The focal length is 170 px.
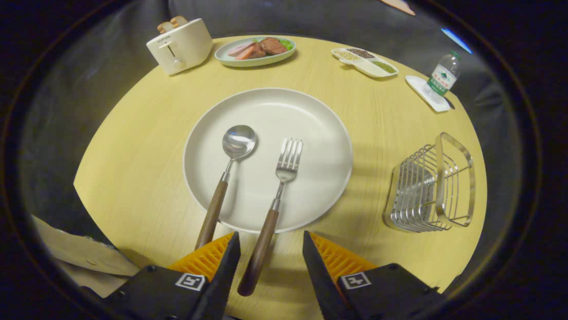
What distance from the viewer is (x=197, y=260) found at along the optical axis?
0.270 ft

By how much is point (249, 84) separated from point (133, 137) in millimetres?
279

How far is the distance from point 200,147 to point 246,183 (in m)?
0.09

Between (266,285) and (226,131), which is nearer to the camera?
(266,285)

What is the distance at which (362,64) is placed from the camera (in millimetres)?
324

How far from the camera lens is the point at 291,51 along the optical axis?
0.32 metres

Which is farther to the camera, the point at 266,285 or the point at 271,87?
the point at 271,87

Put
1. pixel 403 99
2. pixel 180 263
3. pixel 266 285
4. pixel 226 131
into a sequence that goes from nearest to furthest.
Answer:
pixel 180 263
pixel 266 285
pixel 226 131
pixel 403 99

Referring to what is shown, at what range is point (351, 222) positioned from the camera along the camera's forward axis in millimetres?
177

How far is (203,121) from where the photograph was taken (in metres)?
0.22

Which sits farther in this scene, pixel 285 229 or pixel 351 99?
pixel 351 99

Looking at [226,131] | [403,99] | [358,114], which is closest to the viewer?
[226,131]

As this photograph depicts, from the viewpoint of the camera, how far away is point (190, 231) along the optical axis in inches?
6.79

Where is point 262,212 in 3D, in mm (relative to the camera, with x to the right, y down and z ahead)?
(-23, 65, 176)

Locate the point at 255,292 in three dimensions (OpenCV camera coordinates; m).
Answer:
(-0.032, 0.180, 0.139)

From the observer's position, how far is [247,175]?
20.1 cm

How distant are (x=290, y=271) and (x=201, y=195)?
5.67 inches

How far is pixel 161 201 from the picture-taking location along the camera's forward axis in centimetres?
19.1

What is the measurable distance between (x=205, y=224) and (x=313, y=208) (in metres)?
0.11

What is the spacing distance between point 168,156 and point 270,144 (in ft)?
0.54

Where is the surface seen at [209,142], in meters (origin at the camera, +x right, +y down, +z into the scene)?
(-0.104, -0.029, 0.220)

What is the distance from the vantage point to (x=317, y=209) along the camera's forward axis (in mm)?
160

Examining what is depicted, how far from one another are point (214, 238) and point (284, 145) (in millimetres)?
162
